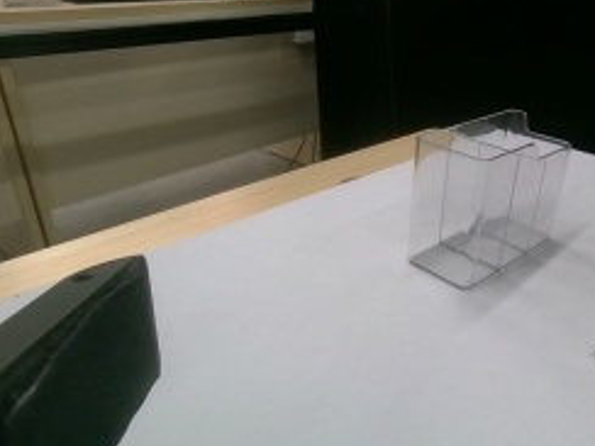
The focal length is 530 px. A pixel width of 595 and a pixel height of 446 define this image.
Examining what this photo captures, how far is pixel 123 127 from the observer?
156.1cm

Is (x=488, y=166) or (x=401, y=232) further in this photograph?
(x=401, y=232)

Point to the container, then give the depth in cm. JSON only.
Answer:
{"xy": [486, 196], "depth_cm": 33.9}

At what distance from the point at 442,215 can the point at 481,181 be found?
0.143 feet

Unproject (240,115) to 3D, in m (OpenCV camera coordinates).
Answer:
(-0.184, -0.358, 1.816)

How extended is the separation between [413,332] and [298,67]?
5.559 feet

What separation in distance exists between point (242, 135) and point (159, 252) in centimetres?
144.8

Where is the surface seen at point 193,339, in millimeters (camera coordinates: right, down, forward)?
(-63, 73, 336)

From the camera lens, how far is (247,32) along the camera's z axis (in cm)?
128.6

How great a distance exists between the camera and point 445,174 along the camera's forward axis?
13.85 inches

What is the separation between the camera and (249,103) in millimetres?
1823

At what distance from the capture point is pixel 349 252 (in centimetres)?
42.7

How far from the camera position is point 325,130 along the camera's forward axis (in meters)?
1.556

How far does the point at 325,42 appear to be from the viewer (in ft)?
4.583

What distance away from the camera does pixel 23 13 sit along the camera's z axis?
123.3 centimetres

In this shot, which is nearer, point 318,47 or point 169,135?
point 318,47

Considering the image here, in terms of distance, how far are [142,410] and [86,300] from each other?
0.237 metres

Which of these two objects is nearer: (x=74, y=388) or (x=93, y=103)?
(x=74, y=388)
